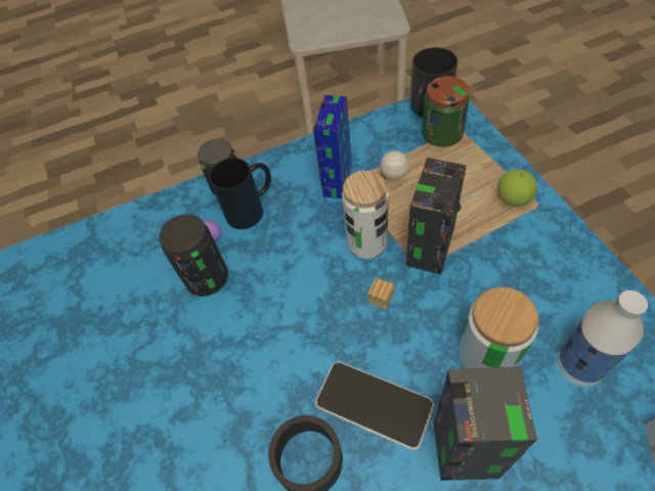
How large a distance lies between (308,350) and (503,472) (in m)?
0.313

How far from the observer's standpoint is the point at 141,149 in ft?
7.506

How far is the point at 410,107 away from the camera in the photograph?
1069mm

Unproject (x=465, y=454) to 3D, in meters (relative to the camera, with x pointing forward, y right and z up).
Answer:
(0.552, 0.146, -0.223)

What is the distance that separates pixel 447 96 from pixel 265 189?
0.364 m

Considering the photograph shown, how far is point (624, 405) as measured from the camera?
0.705 metres

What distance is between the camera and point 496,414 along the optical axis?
51.8 centimetres

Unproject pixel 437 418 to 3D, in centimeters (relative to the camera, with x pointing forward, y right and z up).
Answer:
(66.6, 14.1, -22.3)

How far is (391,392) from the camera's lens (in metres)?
0.735

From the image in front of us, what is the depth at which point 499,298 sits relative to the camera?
2.179 feet

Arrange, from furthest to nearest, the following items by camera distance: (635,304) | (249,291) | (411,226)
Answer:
(249,291) > (411,226) > (635,304)

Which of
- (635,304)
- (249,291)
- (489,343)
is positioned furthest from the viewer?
(249,291)

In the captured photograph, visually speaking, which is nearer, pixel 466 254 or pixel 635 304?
pixel 635 304

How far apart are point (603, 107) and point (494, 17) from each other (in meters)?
0.772

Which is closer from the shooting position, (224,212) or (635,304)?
(635,304)

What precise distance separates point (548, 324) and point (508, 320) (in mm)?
173

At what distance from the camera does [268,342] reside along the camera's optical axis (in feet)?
2.639

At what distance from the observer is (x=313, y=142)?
1041mm

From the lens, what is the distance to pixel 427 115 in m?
0.955

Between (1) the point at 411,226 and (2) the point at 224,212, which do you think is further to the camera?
(2) the point at 224,212

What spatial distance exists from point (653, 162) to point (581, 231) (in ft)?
4.699

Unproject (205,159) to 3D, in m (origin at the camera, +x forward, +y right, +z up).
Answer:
(0.904, -0.213, 0.151)

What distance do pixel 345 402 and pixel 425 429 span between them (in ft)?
0.375
